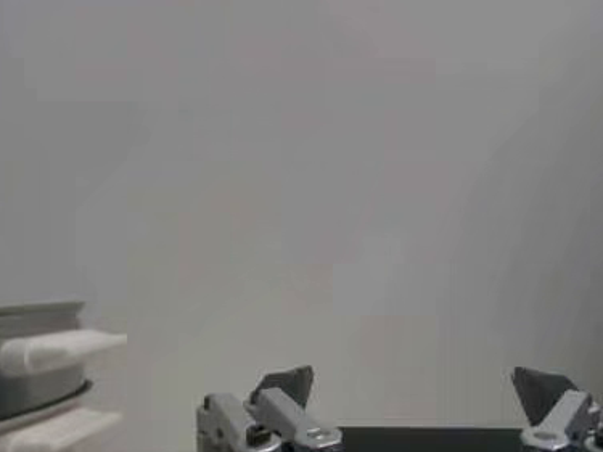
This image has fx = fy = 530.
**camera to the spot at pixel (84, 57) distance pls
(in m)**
Somewhere near 0.771 m.

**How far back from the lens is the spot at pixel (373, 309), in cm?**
The depth is 70.5 cm.

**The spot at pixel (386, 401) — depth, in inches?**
I'd estimate 27.2 in.

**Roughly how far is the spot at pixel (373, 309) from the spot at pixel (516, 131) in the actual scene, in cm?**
Approximately 32.1 cm.

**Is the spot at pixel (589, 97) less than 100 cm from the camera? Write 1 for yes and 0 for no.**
1

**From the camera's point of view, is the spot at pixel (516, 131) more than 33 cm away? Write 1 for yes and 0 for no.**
1

